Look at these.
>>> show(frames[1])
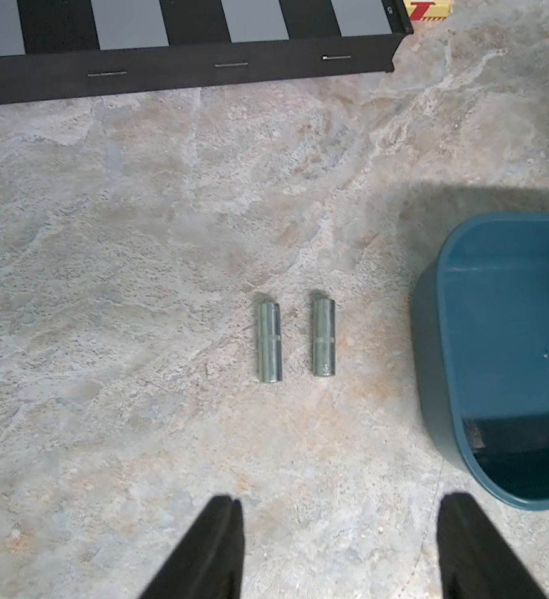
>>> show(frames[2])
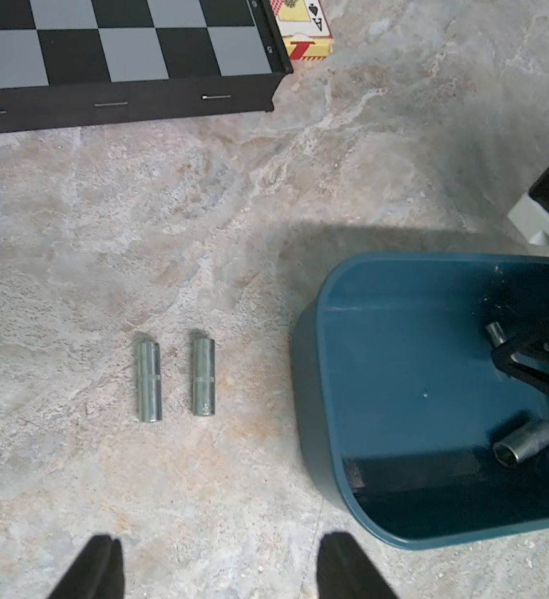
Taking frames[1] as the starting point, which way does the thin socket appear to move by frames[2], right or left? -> left
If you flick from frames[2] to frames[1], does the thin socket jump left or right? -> right
